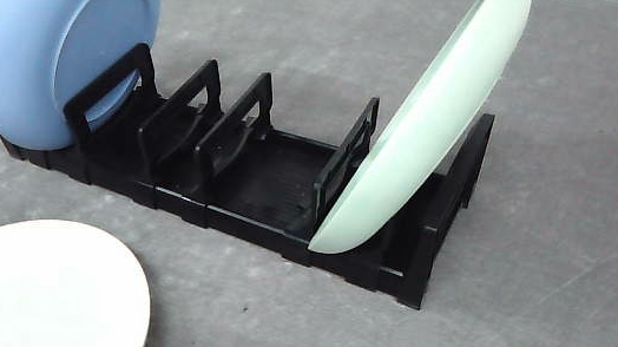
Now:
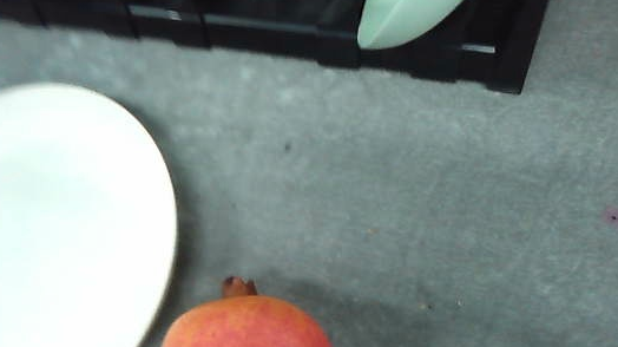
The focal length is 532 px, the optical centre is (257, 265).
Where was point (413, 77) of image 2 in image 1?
[346, 281]
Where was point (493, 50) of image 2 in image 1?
[401, 274]
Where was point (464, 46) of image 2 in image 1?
[381, 267]
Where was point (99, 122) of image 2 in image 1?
[108, 257]
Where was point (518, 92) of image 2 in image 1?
[417, 308]
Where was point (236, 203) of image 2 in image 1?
[195, 340]
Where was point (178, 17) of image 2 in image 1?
[189, 201]
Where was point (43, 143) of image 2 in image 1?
[57, 263]
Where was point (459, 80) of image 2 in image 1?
[378, 291]
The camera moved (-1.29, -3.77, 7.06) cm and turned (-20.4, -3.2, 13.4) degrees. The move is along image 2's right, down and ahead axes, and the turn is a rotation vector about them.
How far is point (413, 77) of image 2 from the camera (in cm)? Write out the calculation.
Same point in image 1: (346, 281)
Lens distortion: small
Corrected for the turn = (346, 281) rotated by (20.4, 3.2, -13.4) degrees = (362, 59)
Parallax in x = 362 - 413 = -51 px
Pixels from centre = 362 - 257 = 105 px
Depth = (focal length * move right - pixels from centre * move ahead) / parallax = (532 * (-1.29) - 105 * 7.06) / (-51) = (-686.28 - 741.3) / (-51) = -1427.58 / (-51) = 28.0 cm
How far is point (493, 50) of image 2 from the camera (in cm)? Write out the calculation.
Same point in image 1: (401, 274)
Lens distortion: small
Corrected for the turn = (401, 274) rotated by (20.4, 3.2, -13.4) degrees = (420, 36)
Parallax in x = 420 - 493 = -73 px
Pixels from centre = 420 - 257 = 163 px
Depth = (focal length * move right - pixels from centre * move ahead) / parallax = (532 * (-1.29) - 163 * 7.06) / (-73) = (-686.28 - 1150.78) / (-73) = -1837.06 / (-73) = 25.2 cm
